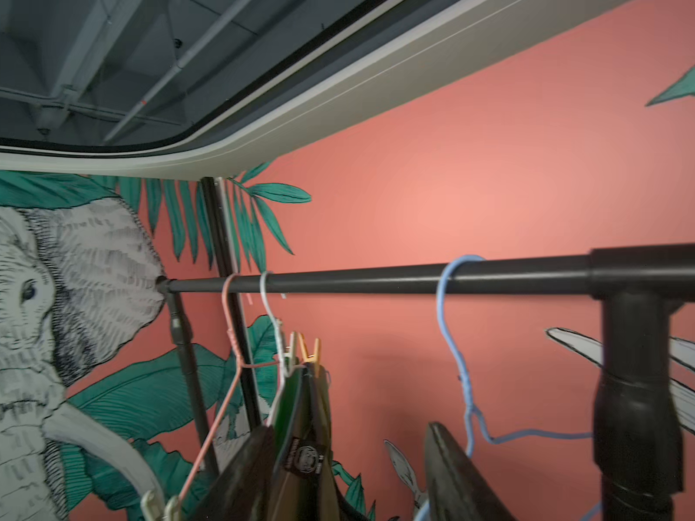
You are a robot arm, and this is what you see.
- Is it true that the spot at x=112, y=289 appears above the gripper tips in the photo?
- Yes.
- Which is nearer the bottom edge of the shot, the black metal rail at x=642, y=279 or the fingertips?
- The fingertips are nearer the bottom of the shot than the black metal rail at x=642, y=279.
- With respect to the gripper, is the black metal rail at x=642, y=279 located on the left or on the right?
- Compared with the jaws, the black metal rail at x=642, y=279 is off to the right.
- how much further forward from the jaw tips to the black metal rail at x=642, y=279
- Only counting the approach direction, the black metal rail at x=642, y=279 is forward of the fingertip plane by 1.9 inches.
